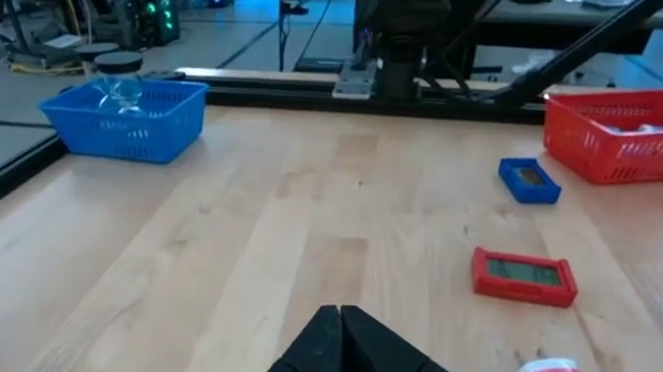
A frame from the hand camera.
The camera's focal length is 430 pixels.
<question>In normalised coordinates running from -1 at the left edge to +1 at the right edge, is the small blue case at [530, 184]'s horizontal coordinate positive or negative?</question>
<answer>Positive.</answer>
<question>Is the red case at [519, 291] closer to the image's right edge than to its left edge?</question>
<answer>Yes.</answer>
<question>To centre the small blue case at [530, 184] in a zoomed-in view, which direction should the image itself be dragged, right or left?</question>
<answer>Left.</answer>
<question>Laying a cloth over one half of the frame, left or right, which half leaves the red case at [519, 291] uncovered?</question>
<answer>Left.</answer>
